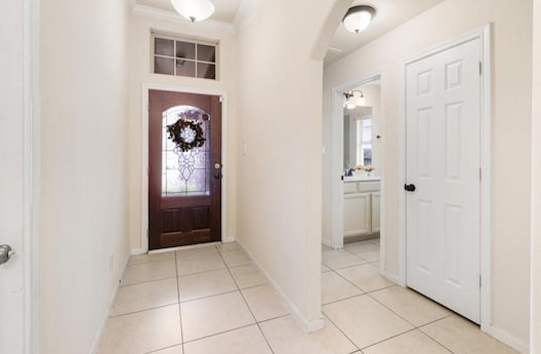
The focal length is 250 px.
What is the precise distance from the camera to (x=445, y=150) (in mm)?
2032

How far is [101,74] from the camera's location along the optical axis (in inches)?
71.7

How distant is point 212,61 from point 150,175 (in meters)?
1.79

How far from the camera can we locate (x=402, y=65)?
234cm

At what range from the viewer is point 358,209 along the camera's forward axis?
365cm

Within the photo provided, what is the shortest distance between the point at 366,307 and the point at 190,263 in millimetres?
1919

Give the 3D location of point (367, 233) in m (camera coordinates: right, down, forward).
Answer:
(1.43, 0.82, 3.71)

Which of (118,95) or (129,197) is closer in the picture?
(118,95)

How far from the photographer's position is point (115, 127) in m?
2.29

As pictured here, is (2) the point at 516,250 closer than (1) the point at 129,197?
Yes

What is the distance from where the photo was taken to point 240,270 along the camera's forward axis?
281cm

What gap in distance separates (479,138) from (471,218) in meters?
0.60

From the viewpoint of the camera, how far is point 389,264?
2592 millimetres

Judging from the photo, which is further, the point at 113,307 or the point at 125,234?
the point at 125,234

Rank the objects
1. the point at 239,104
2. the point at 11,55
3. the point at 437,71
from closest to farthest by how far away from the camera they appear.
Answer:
1. the point at 11,55
2. the point at 437,71
3. the point at 239,104

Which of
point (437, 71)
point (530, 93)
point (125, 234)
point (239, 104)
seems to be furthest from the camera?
point (239, 104)

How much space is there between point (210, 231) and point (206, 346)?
1958 millimetres

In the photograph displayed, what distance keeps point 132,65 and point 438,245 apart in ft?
12.4

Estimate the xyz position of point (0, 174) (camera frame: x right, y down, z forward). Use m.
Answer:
(-0.89, -0.01, 0.88)

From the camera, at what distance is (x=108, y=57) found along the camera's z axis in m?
2.01

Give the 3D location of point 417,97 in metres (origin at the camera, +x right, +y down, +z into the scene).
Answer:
(1.34, -0.72, 2.22)

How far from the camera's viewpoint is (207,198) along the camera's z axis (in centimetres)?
354

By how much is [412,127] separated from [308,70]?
1.23 meters
